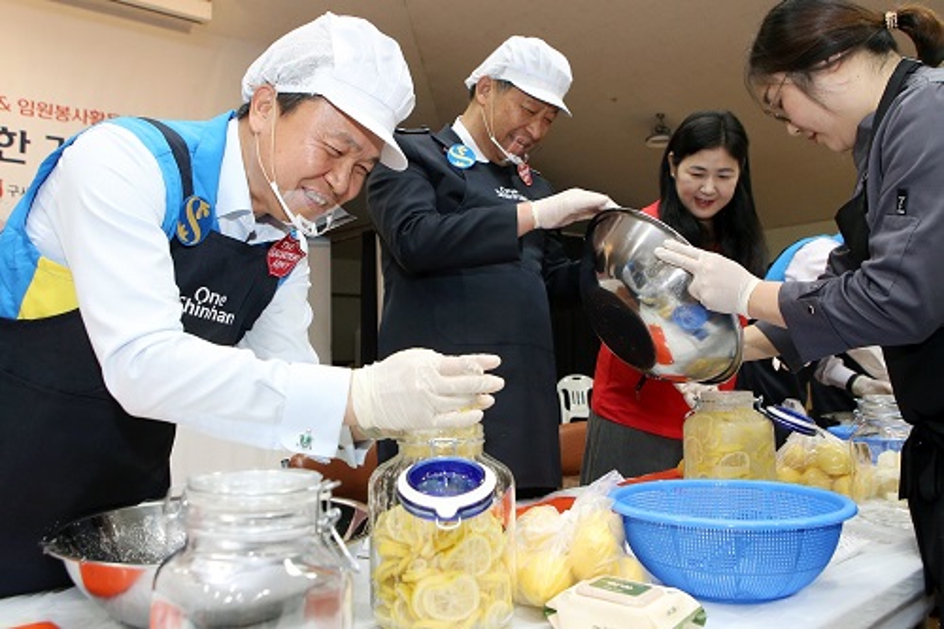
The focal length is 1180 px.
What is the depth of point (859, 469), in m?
2.200
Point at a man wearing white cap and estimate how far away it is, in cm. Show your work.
Location: (486, 248)
Opposite edges: (482, 63), (520, 493)
Size in pixels = sqrt((520 - 482)^2 + (493 - 63)^2) = 432 px
True size: about 89.1 cm
Depth = focal length * true size / size in pixels = 1180 * 89.1 / 432 = 243.4 cm
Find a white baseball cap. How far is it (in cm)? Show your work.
Location: (342, 74)
Opposite edges: (272, 44), (412, 106)
Size in pixels = sqrt((412 - 272)^2 + (106 - 44)^2) = 153 px
True size: about 23.8 cm
Depth = focal length * true size / size in pixels = 1180 * 23.8 / 153 = 183.6 cm
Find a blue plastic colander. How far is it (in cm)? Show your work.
Location: (733, 535)
Opposite edges: (625, 529), (837, 541)
Size in pixels = sqrt((837 - 625)^2 + (541 - 529)^2) = 212 px
True size: about 27.4 cm
Depth = focal length * true size / size in pixels = 1180 * 27.4 / 212 = 152.5 cm
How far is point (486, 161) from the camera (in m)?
2.604
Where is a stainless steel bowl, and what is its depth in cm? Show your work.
Location: (142, 548)
Opposite edges: (48, 552), (365, 518)
Size in pixels = sqrt((365 - 48)^2 + (552 - 518)^2) = 319 px
True size: about 43.7 cm
Depth = focal length * true size / size in pixels = 1180 * 43.7 / 319 = 161.6 cm
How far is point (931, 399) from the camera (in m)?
1.720
